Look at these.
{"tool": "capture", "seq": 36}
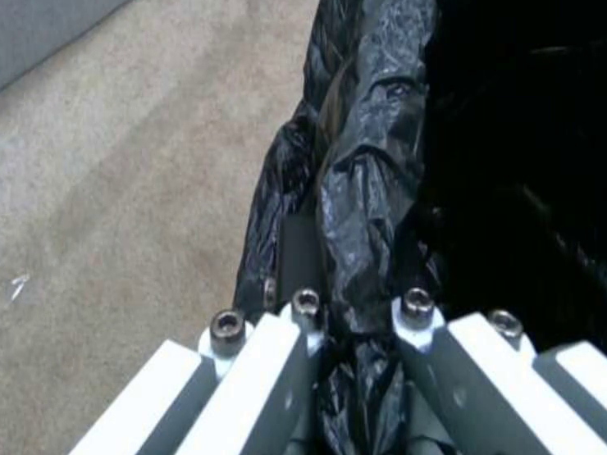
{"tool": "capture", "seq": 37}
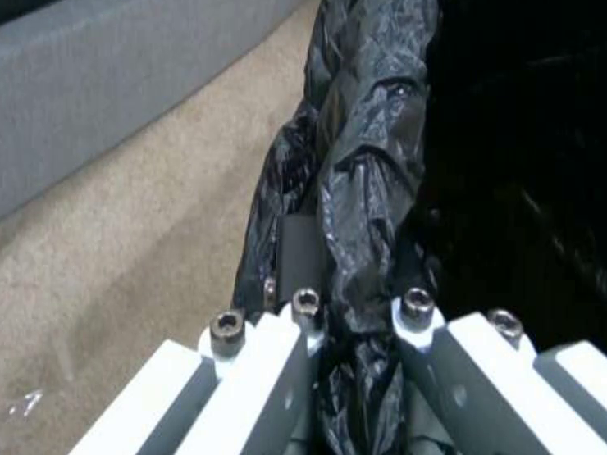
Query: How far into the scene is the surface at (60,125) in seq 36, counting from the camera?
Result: That's 486 millimeters.
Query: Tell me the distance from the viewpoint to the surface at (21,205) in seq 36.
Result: I'd estimate 432 millimeters.
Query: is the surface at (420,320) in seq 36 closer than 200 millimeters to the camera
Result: Yes
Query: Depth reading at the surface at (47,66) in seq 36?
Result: 514 millimeters from the camera.
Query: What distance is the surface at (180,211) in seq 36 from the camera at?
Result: 479 millimeters, roughly.
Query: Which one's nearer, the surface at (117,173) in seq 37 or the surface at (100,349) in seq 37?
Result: That's the surface at (100,349) in seq 37.
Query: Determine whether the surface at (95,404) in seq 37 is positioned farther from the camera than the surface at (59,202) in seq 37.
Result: No
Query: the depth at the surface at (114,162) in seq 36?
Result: Approximately 484 millimeters.
